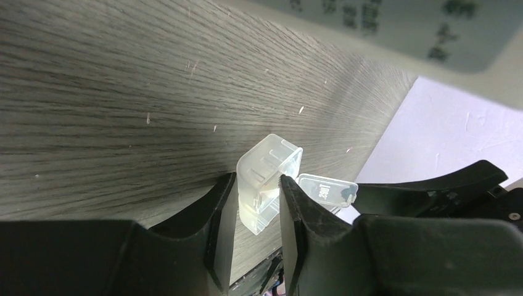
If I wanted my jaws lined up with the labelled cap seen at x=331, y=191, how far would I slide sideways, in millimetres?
52 right

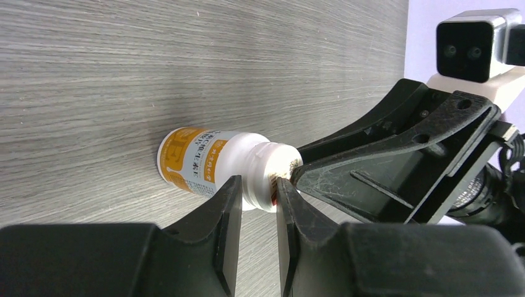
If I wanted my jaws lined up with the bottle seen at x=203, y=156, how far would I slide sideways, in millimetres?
35 left

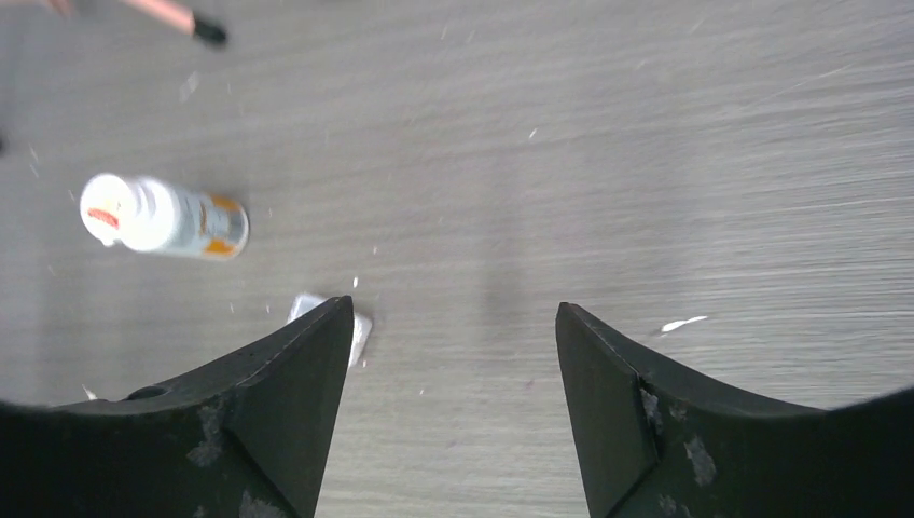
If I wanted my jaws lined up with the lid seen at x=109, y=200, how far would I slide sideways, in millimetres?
220 left

